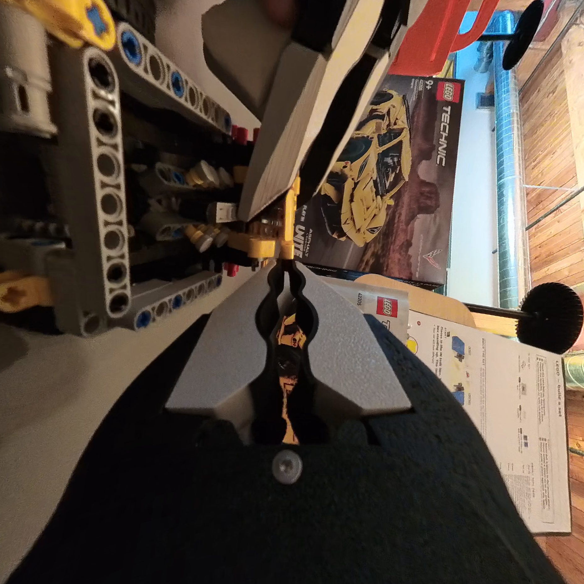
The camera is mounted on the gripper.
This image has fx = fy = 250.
distance the printed sheet at [494, 415] and the axle at [491, 310]
(A) 129 centimeters
(B) 249 centimeters
(A)
Please tell me whether the axle at [491, 310] or the printed sheet at [494, 415] is farther from the camera.
(A) the axle
(B) the printed sheet
(A)
Is point [440, 264] more in the foreground than point [421, 405]?
(A) Yes
(B) No
(B)
